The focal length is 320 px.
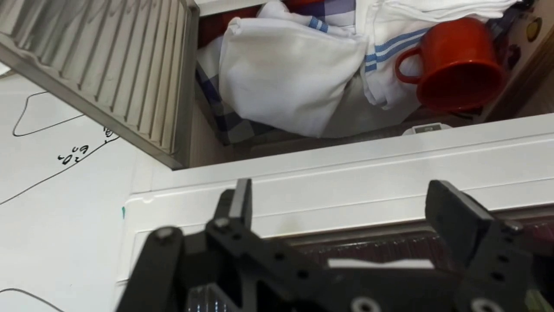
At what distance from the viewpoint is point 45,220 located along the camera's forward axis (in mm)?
602

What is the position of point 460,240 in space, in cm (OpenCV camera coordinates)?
(7.6, 3.5, 13.2)

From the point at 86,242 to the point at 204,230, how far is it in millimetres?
558

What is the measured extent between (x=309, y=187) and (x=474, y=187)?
4.04 inches

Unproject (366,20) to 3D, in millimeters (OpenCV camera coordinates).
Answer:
(103, -159, 369)

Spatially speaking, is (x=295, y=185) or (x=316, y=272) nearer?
(x=316, y=272)

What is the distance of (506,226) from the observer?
11.5 centimetres

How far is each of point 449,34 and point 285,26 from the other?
0.182m

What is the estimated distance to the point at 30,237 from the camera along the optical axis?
0.594 metres

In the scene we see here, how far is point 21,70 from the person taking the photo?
6.05 inches

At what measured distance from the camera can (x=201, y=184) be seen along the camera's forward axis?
236 millimetres

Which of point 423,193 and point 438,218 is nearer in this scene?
point 438,218

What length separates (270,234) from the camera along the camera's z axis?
21.0cm

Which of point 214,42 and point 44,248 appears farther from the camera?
point 44,248

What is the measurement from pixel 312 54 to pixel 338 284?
1.080ft

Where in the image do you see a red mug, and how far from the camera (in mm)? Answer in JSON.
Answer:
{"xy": [458, 61], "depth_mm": 336}

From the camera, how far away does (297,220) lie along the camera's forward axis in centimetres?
21.1

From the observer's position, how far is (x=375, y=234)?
20.3 cm
